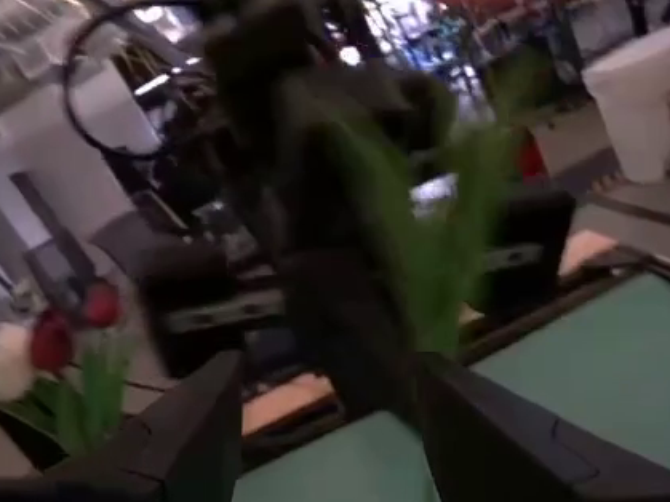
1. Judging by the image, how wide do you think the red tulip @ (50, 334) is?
1.2 inches
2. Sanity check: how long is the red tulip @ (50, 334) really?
1.9 inches
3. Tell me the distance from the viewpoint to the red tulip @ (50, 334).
15.5 inches
